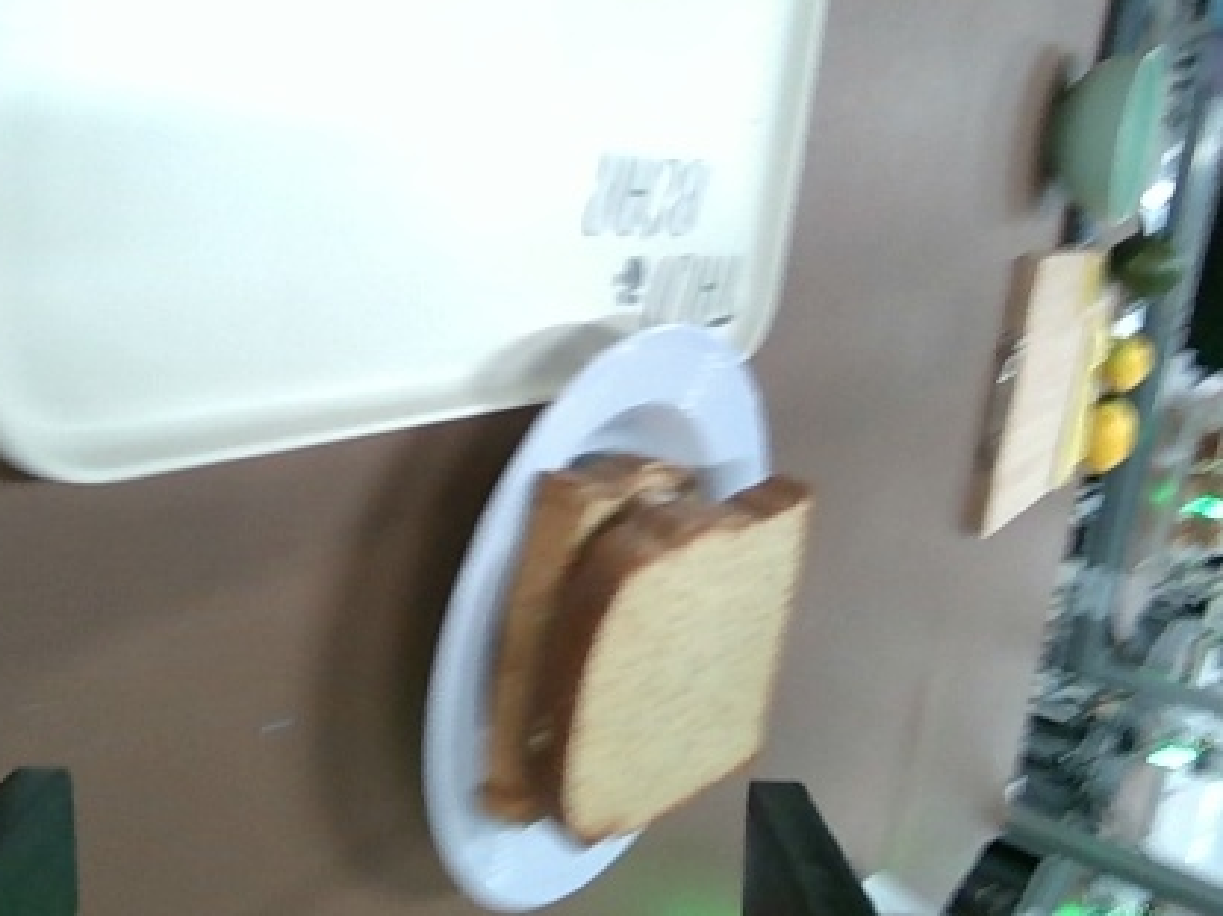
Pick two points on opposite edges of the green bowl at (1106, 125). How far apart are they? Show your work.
Physical span ≈ 12.3 cm
Edges: (1096, 219), (1113, 57)
Span in pixels = √((1113 − 1096)² + (219 − 57)²) = 163 px
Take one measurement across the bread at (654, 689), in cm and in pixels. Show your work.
Physical span ≈ 10.9 cm
Edges: (625, 831), (693, 503)
Span in pixels = √((693 − 625)² + (831 − 503)²) = 335 px
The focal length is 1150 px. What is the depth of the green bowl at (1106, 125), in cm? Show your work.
Depth = focal length × physical span ÷ span in pixels = 1150 × 12.3 ÷ 163 = 86.8 cm
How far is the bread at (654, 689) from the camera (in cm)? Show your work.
Depth = focal length × physical span ÷ span in pixels = 1150 × 10.9 ÷ 335 = 37.4 cm
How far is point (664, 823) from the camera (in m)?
0.558
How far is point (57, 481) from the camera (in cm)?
25.3
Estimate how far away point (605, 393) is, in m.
0.376
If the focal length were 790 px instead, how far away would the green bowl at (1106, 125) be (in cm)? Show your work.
Depth = focal length × physical span ÷ span in pixels = 790 × 12.3 ÷ 163 = 59.6 cm
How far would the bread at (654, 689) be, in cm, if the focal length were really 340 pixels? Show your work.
Depth = focal length × physical span ÷ span in pixels = 340 × 10.9 ÷ 335 = 11.1 cm
